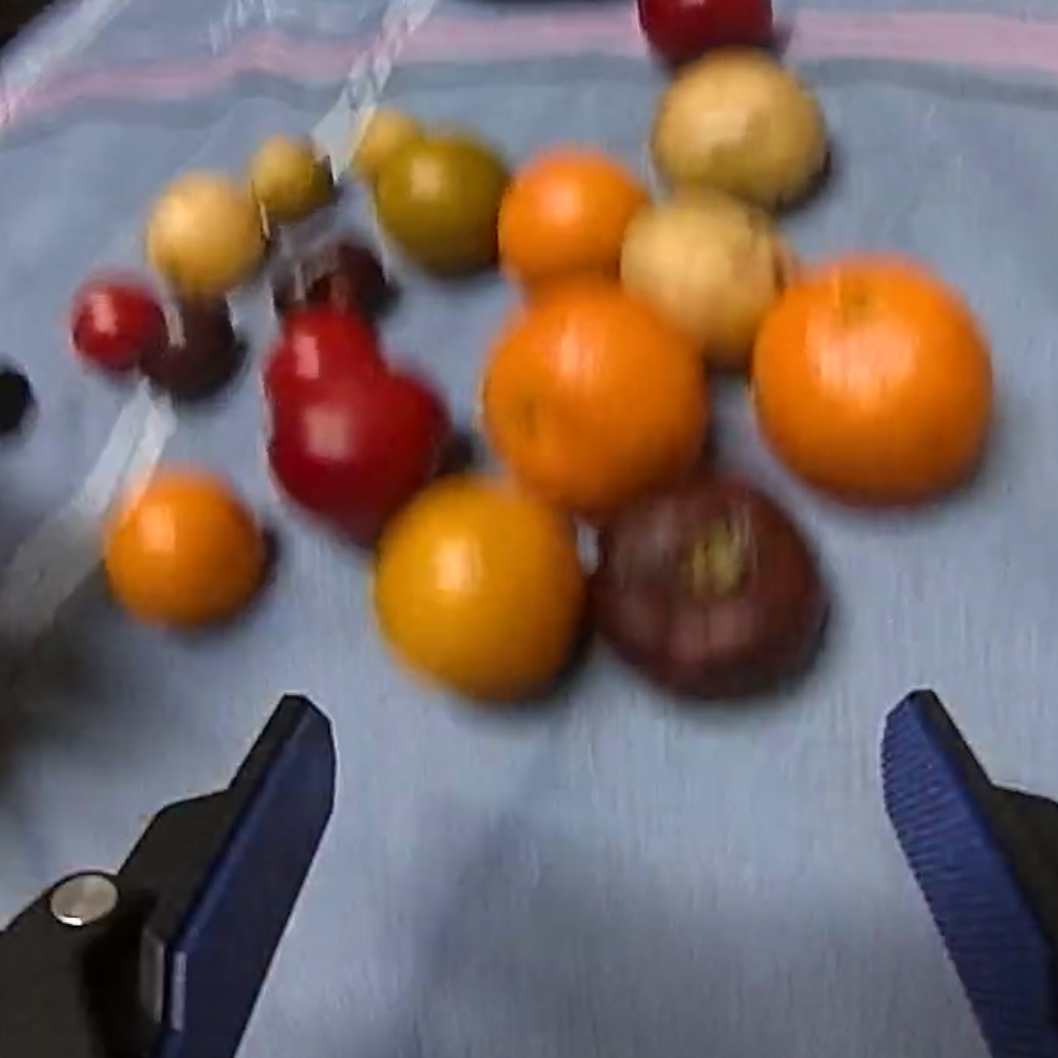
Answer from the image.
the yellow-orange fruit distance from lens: 15 cm
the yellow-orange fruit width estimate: 4 cm
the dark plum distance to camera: 15 cm
